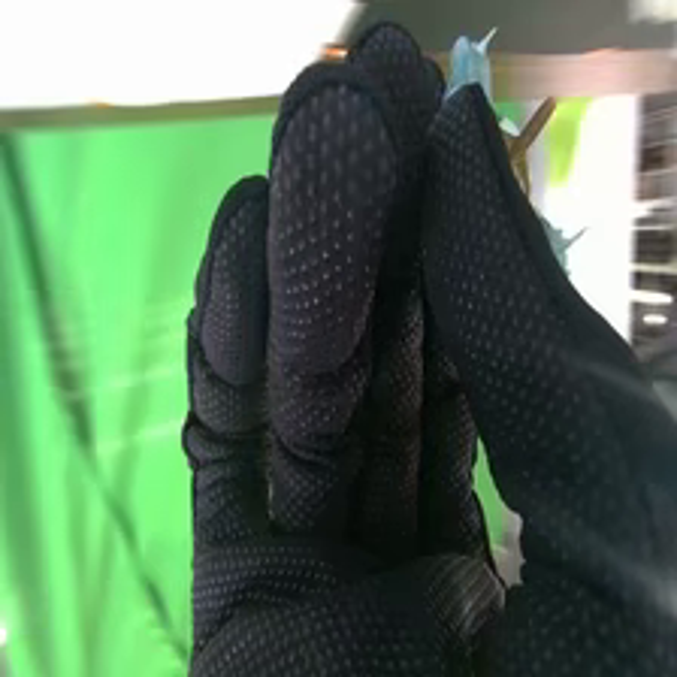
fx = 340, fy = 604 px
* **depth at the spot at pixel (13, 264):** 94.0 centimeters
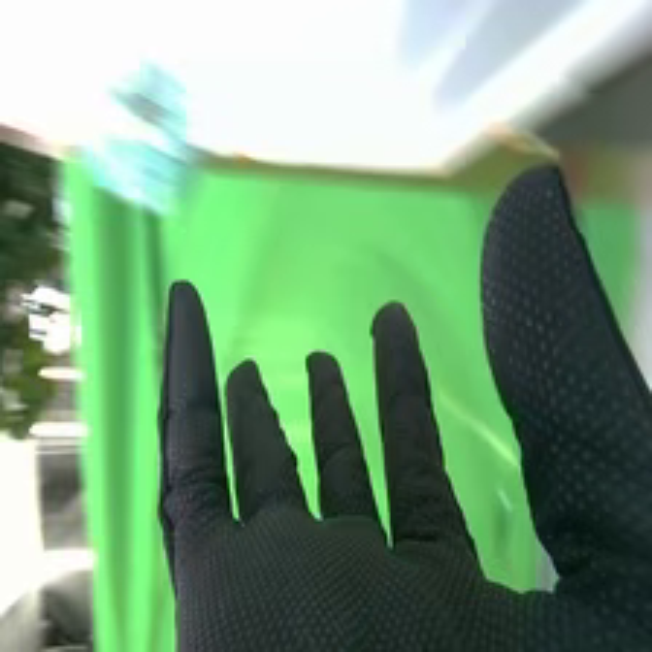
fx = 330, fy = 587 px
* **depth at the spot at pixel (368, 408):** 111.0 centimeters
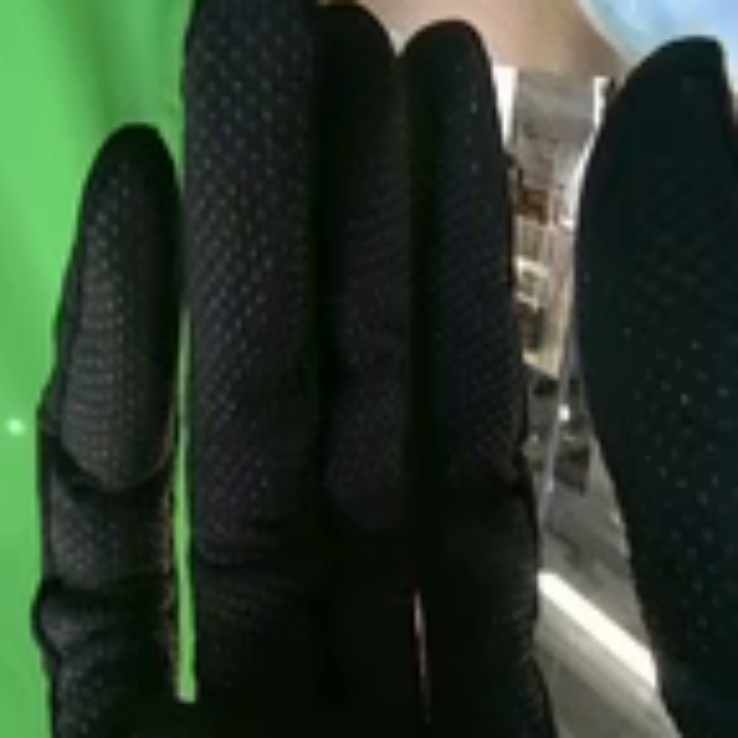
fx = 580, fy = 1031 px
* **depth at the spot at pixel (28, 381):** 94.2 centimeters
